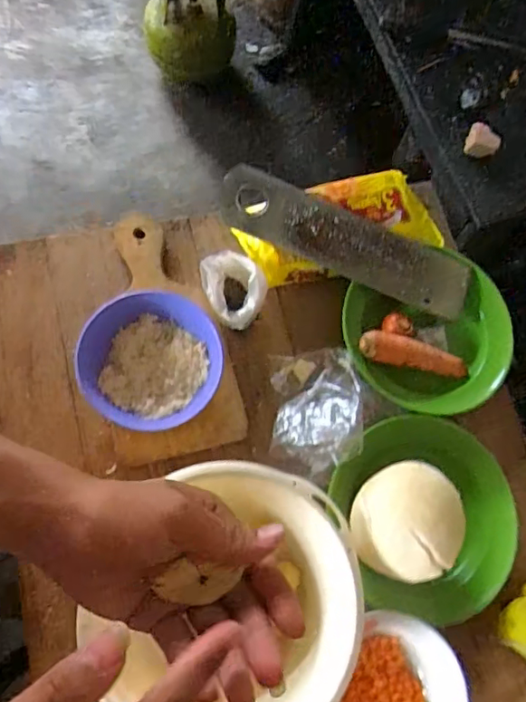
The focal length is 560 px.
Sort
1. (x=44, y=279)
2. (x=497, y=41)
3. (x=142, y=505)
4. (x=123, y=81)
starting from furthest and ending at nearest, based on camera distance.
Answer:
(x=123, y=81) > (x=497, y=41) > (x=44, y=279) > (x=142, y=505)

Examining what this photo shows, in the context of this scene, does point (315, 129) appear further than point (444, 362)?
Yes

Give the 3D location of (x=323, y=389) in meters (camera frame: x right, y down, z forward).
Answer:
(0.066, 0.043, 0.612)

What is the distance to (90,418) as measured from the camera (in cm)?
60.3

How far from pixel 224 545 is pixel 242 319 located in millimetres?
348

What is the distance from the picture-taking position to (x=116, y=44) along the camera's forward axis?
154.3 centimetres

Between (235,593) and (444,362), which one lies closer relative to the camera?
(235,593)

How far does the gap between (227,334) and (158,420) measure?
5.34 inches

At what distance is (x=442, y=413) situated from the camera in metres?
0.659

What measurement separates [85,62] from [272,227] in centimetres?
123.6

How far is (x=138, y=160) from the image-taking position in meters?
1.499

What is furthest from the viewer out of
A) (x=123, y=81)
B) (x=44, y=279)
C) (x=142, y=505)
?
(x=123, y=81)

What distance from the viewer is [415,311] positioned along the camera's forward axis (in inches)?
27.04

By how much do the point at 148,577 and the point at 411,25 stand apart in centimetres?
144.9

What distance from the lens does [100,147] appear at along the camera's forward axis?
1509mm

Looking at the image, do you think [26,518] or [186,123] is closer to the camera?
[26,518]

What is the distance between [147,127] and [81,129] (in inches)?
7.40

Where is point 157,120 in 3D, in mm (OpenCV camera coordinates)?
(-301, -662, 1600)

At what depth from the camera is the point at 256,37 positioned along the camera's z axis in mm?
1627

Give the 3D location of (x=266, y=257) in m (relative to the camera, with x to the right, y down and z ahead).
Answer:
(0.004, -0.110, 0.659)

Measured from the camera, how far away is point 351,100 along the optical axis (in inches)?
62.53

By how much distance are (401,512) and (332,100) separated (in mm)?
1380

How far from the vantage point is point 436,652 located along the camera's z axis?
1.777 feet
